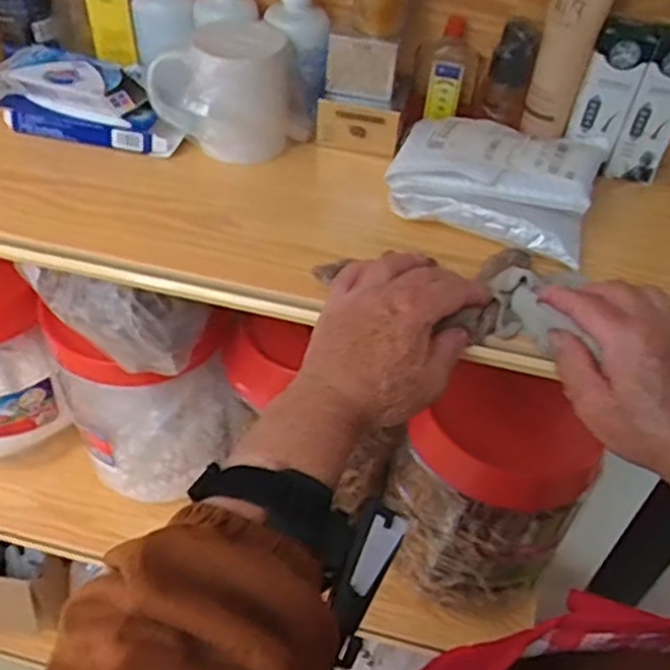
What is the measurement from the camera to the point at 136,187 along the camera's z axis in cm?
60.1

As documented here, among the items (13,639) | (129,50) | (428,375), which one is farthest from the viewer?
(13,639)

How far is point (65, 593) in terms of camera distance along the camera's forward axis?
3.953ft

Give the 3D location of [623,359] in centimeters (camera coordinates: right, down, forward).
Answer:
(17.1, 1.5, 42.2)

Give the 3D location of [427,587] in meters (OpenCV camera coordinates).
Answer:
(0.110, 0.299, 0.845)

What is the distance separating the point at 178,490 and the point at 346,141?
1.685 ft

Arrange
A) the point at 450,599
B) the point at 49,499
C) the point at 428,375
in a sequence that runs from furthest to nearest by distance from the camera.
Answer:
the point at 49,499 > the point at 450,599 > the point at 428,375

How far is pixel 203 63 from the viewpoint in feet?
1.857

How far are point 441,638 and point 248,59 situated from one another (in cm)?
67.4

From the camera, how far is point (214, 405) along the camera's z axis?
2.886 ft

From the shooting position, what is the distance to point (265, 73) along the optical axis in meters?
0.581

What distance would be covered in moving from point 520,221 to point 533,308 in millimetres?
99

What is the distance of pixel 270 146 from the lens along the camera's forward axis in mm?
632

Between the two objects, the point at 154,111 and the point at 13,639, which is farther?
the point at 13,639

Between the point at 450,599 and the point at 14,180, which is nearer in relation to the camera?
the point at 14,180

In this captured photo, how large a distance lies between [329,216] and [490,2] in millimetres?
227

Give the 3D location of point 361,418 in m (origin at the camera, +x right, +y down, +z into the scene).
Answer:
(0.015, 0.047, 0.402)

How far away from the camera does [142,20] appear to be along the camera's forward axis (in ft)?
2.107

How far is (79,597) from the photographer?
314 mm

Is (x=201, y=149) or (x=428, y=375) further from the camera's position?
(x=201, y=149)

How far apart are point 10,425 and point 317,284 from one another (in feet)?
1.830

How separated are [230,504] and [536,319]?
0.249 metres

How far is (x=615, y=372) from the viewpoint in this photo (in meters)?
0.422
